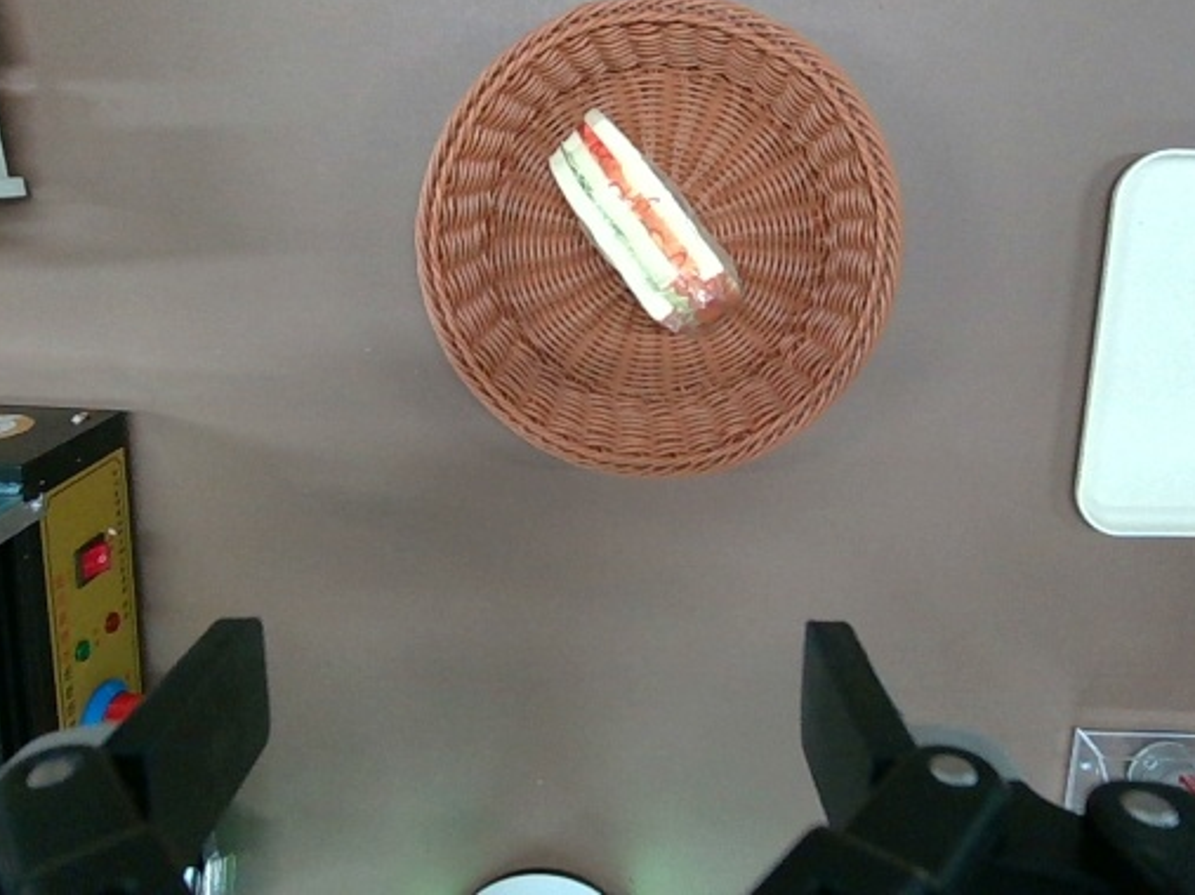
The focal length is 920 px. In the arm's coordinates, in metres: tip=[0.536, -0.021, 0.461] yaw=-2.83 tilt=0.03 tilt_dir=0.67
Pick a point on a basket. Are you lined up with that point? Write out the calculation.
Basket: pixel (531, 387)
Where the gripper would land: (605, 302)
Offset right in the picture ≈ -0.049 m
Offset up in the picture ≈ -0.054 m
Picture right, in the arm's axes = (cos(yaw), sin(yaw)) = (cos(-2.83), sin(-2.83)) = (-0.952, -0.307)
Picture up, in the arm's axes = (-sin(yaw), cos(yaw)) = (0.307, -0.952)
Move = offset right × picture right + offset up × picture up = -0.049 × (-0.952, -0.307) + (-0.054) × (0.307, -0.952) = (0.030, 0.066) m
New position = tip + move = (0.536, -0.021) + (0.030, 0.066) = (0.566, 0.045) m
Distance to move = √(0.030² + 0.066²) = 0.072 m
Lined up (within 0.02 m)? 0.072 ≥ 0.02, so no
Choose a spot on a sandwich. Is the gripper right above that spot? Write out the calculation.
Sandwich: pixel (639, 222)
Where the gripper would land: (605, 302)
Offset right in the picture ≈ 0.021 m
Offset up in the picture ≈ 0.056 m
Picture right, in the arm's axes = (cos(yaw), sin(yaw)) = (cos(-2.83), sin(-2.83)) = (-0.952, -0.307)
Picture up, in the arm's axes = (-sin(yaw), cos(yaw)) = (0.307, -0.952)
Move = offset right × picture right + offset up × picture up = 0.021 × (-0.952, -0.307) + 0.056 × (0.307, -0.952) = (-0.003, -0.060) m
New position = tip + move = (0.536, -0.021) + (-0.003, -0.060) = (0.533, -0.081) m
Distance to move = √((-0.003)² + (-0.060)²) = 0.060 m
Lined up (within 0.02 m)? 0.060 ≥ 0.02, so no
